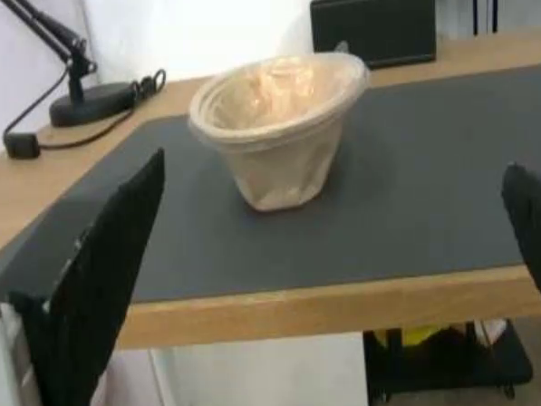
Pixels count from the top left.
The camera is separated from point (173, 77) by 935 mm.
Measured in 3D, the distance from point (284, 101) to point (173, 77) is 543 mm.
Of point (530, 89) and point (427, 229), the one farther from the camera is point (530, 89).
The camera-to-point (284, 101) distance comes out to 452 mm.
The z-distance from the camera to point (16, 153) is 635 mm.
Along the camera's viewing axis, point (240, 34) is 885 mm out.
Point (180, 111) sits 709 mm from the camera.
